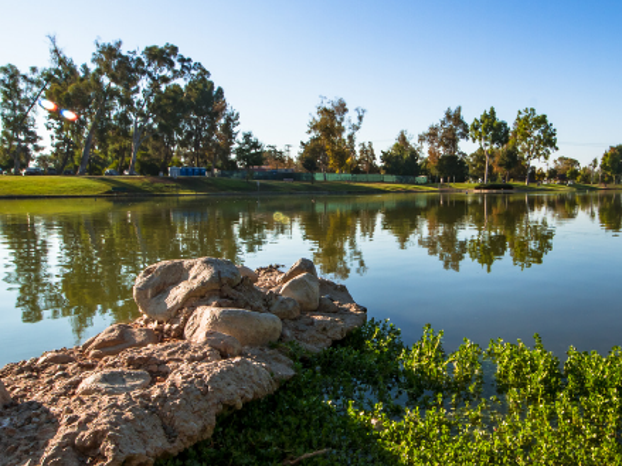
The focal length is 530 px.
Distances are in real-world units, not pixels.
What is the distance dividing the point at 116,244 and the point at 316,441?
1750 cm

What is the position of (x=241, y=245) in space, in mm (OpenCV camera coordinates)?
(-2641, 523, 20968)

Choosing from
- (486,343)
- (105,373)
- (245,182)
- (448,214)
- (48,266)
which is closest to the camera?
(105,373)

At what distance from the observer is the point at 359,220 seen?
3258 cm

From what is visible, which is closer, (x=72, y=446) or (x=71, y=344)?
(x=72, y=446)

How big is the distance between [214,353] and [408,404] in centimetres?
254

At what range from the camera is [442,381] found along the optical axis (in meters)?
7.05

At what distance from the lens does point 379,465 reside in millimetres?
4942

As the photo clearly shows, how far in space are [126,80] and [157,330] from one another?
2665 inches

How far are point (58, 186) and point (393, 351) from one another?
6037 centimetres

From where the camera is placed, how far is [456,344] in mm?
8716

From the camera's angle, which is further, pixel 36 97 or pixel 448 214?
pixel 36 97

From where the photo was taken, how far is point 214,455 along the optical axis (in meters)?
5.12

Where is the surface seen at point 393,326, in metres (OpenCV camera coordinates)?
(1.52, 1.72, 9.50)

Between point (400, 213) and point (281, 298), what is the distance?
98.0 feet

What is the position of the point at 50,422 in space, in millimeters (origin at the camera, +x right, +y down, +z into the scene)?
(-2474, 1827, 5270)

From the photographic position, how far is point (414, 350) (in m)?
7.79

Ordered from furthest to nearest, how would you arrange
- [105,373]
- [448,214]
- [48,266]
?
[448,214] → [48,266] → [105,373]

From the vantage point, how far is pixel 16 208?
43272mm

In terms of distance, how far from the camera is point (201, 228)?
2688cm

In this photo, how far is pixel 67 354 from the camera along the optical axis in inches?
292

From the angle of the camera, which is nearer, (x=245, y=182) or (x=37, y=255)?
(x=37, y=255)

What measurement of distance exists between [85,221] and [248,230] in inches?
410
